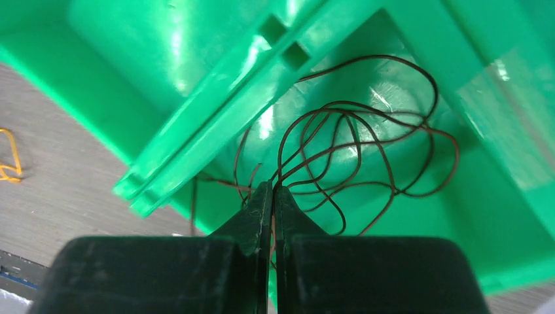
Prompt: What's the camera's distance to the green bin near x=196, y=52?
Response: The depth is 16.9 cm.

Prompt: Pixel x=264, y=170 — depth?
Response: I'd say 20.1 cm.

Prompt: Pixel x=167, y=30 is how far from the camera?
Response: 16.6 cm from the camera.

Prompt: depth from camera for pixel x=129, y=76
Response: Close to 18.8 cm.

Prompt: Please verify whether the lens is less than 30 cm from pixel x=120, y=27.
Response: yes

